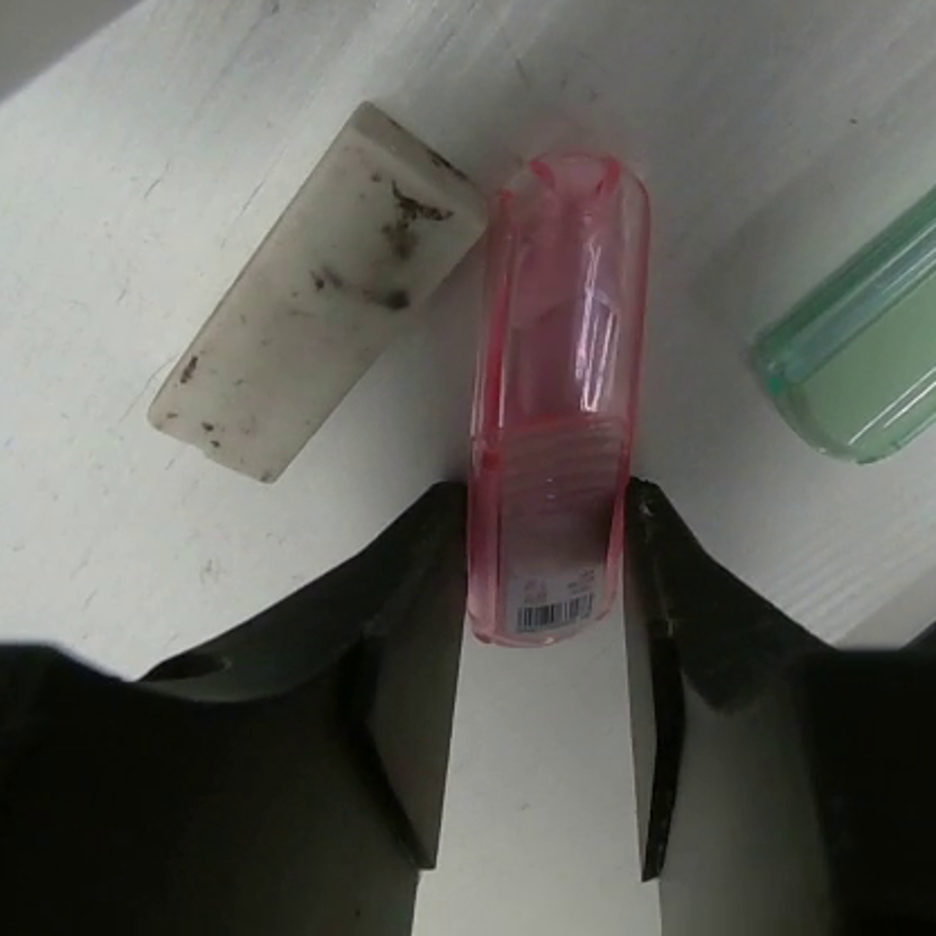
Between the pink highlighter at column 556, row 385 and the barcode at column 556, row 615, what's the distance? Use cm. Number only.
4.2
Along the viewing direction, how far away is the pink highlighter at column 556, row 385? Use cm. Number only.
12.7
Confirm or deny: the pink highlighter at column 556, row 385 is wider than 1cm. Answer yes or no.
Yes
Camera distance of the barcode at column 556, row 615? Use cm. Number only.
14.6
